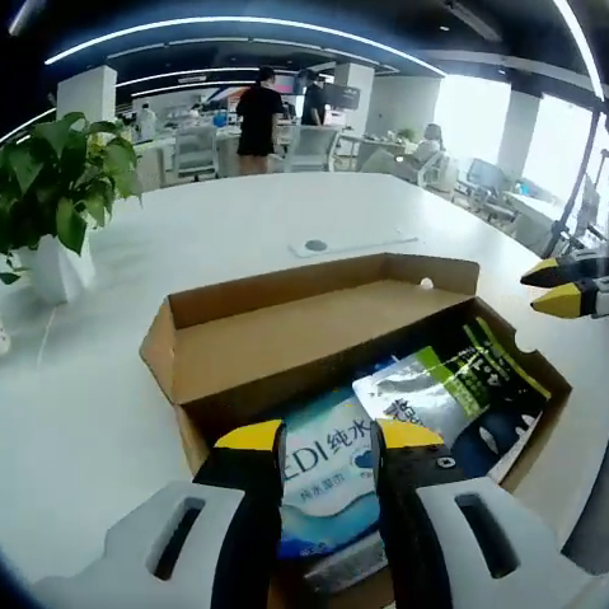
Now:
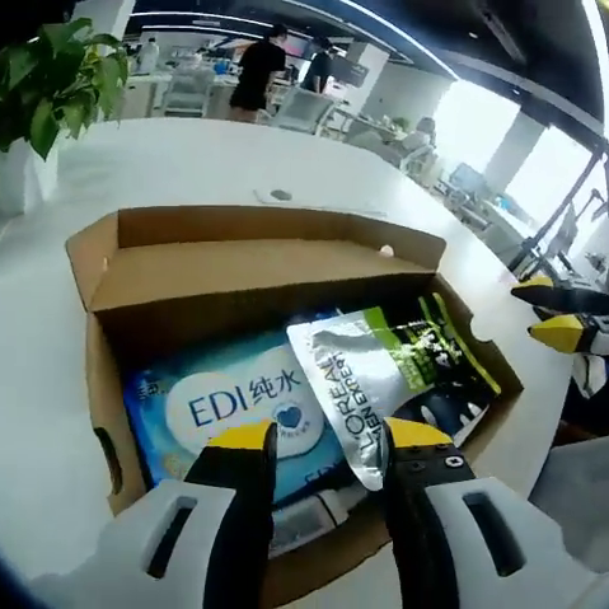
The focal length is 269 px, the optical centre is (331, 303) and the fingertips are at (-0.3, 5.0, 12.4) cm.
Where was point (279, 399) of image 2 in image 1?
[354, 446]
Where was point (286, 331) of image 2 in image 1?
[351, 385]
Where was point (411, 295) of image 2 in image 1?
[456, 325]
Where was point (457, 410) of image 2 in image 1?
[512, 423]
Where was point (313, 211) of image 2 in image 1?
[350, 259]
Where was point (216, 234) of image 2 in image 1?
[265, 300]
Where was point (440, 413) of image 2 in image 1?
[497, 431]
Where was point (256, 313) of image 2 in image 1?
[321, 375]
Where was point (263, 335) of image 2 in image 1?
[331, 391]
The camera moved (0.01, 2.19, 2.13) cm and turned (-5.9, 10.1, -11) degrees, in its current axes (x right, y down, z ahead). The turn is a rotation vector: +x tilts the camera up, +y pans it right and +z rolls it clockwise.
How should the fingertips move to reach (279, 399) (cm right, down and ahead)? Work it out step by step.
In image 1: (354, 446)
Lens distortion: too large to triangulate
Depth by eye ≈ 16.0 cm
Right of the camera ≈ -3.3 cm
Down from the camera ≈ 6.1 cm
From the fingertips = (right, down, depth) - fingertips = (-3.3, 6.1, 16.0) - (-0.3, 5.0, 12.4) = (-3.0, 1.1, 3.6) cm
Would closing now pinch that exact spot? no
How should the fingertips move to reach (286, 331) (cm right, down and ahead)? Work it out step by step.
In image 1: (351, 385)
Lens distortion: too large to triangulate
Depth by eye ≈ 18.8 cm
Right of the camera = (x - centre x) · depth / focal length = (286 - 331) · 18.8 / 269 = -3.1 cm
Down from the camera = (y - centre y) · depth / focal length = (331 - 303) · 18.8 / 269 = 2.0 cm
From the fingertips = (right, down, depth) - fingertips = (-3.1, 2.0, 18.8) - (-0.3, 5.0, 12.4) = (-2.8, -3.0, 6.4) cm
Would closing now pinch that exact spot? no
